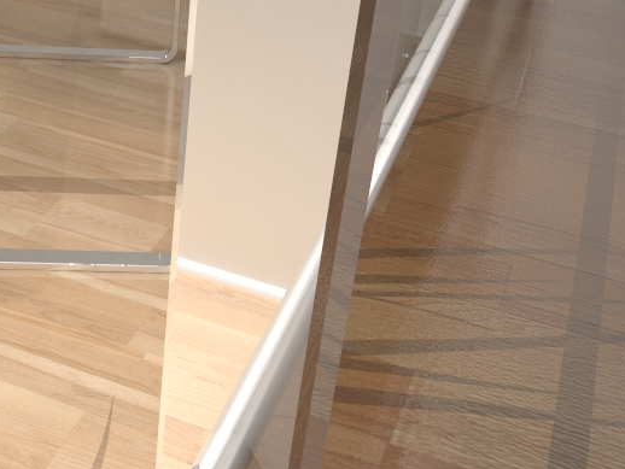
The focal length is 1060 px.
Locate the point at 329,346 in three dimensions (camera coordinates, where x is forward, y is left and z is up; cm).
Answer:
(21, 0, -2)

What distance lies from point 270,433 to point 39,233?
1.05 metres

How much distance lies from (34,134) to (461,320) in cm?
104

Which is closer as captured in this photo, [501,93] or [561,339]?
[561,339]

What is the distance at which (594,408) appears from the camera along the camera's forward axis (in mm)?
417

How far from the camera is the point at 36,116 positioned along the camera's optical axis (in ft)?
4.67

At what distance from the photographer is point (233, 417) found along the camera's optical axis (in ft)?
0.69

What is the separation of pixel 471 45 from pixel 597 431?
33cm

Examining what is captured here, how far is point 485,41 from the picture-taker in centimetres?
69

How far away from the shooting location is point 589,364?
44cm

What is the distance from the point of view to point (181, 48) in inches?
65.0

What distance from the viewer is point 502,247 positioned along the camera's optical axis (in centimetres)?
49

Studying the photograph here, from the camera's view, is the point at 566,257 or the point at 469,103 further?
the point at 469,103

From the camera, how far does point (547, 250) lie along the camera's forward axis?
50 cm

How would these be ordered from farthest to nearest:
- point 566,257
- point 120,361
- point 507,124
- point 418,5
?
point 418,5 → point 120,361 → point 507,124 → point 566,257

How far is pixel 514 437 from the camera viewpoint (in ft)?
1.30

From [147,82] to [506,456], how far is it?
123 cm

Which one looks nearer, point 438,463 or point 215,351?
point 215,351

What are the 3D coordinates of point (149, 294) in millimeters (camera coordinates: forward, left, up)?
(1146, 176, -65)

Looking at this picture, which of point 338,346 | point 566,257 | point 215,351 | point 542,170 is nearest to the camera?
point 215,351

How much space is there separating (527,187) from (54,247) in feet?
2.50

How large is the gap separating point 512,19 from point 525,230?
26 centimetres

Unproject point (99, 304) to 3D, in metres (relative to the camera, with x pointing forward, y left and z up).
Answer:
(1.12, 0.23, -0.07)
